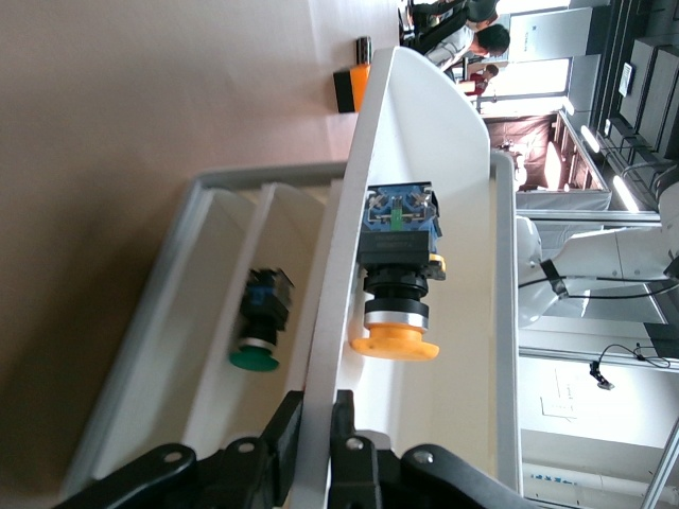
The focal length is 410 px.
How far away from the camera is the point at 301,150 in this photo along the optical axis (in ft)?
2.097

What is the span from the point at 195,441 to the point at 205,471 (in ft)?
0.617

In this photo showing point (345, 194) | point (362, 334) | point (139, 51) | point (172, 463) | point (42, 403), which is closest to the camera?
point (172, 463)

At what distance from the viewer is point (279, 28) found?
1.820 ft

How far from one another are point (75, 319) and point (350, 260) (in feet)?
0.738

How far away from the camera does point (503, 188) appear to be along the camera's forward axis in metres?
0.302

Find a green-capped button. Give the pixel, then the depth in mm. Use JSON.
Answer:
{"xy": [259, 323], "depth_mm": 328}

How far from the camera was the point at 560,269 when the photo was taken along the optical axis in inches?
31.04

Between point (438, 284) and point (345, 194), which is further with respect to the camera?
point (438, 284)

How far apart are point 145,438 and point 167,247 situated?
157 millimetres

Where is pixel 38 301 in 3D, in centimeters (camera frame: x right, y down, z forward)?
(-19.5, 2.7, 26.1)

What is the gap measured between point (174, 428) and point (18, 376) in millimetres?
116

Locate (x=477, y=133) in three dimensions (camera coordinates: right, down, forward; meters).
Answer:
(0.097, -0.091, 0.295)

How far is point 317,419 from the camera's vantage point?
145 millimetres

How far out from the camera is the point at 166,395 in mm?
328

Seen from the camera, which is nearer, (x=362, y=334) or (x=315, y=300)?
(x=362, y=334)

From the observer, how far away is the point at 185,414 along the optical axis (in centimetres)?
32.9

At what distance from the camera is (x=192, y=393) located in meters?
0.334
